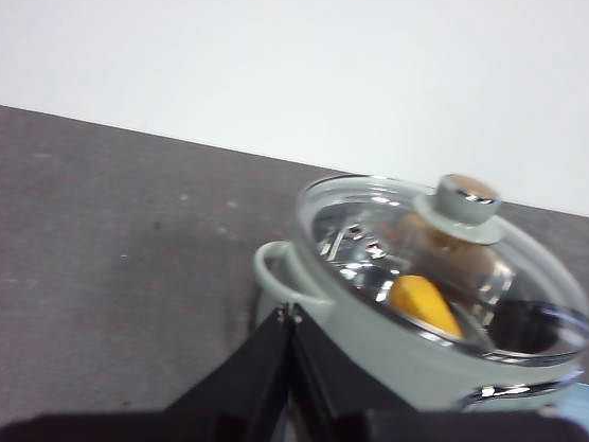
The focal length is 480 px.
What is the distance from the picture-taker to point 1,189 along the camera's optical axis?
534mm

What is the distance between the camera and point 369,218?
0.457 metres

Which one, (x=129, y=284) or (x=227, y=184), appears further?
(x=227, y=184)

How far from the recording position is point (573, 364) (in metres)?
0.314

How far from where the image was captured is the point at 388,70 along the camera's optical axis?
804mm

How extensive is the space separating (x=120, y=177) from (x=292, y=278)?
385 mm

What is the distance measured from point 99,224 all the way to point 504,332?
1.394 feet

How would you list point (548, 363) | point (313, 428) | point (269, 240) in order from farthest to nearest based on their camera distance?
point (269, 240)
point (548, 363)
point (313, 428)

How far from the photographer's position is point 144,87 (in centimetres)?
74.6

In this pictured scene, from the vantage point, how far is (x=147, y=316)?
1.399ft

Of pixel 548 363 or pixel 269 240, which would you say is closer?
pixel 548 363

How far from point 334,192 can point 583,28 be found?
2.129 ft

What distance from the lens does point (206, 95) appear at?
2.533 ft

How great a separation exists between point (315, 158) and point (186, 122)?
236mm

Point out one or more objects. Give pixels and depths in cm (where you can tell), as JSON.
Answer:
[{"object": "lid", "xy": [450, 263]}, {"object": "steamer", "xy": [367, 338], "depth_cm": 29.9}, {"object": "yellow corn", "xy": [425, 304], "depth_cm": 41.1}]

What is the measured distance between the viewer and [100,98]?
0.740 m

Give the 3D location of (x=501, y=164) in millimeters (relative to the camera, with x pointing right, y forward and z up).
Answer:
(404, 948, 110)

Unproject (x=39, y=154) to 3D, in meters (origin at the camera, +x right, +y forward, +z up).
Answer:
(-0.331, 0.625, 0.087)
